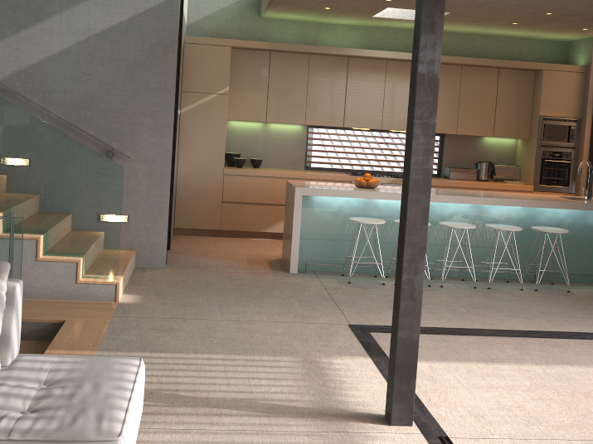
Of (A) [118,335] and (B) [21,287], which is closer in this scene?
(B) [21,287]

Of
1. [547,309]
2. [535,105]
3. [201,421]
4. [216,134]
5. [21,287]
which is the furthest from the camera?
[535,105]

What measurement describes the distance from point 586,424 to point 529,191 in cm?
614

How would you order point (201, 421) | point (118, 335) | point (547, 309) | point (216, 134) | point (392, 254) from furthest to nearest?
point (216, 134) > point (392, 254) > point (547, 309) > point (118, 335) > point (201, 421)

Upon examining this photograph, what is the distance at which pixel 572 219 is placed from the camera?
321 inches

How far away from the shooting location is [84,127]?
23.6ft

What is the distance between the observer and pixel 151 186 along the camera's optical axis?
736 cm

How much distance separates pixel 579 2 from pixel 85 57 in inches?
195

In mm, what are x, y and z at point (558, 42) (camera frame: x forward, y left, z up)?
(10408, -3752, 2572)

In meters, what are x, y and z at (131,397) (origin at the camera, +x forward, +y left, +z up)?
(3.11, 0.69, -0.73)

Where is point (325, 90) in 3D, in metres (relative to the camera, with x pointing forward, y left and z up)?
(9.70, -0.39, 1.76)

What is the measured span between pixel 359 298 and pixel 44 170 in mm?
2988

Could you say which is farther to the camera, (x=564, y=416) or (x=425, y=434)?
(x=564, y=416)

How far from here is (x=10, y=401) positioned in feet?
9.74

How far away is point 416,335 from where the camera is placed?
3956mm

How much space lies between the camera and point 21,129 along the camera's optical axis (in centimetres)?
586

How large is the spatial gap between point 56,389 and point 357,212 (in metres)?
5.07

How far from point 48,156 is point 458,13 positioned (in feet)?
16.5

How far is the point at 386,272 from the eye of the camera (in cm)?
797

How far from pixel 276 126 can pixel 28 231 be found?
4740 mm

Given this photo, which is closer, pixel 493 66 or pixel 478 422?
pixel 478 422

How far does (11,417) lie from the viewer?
281cm

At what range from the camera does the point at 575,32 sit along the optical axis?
9408 millimetres
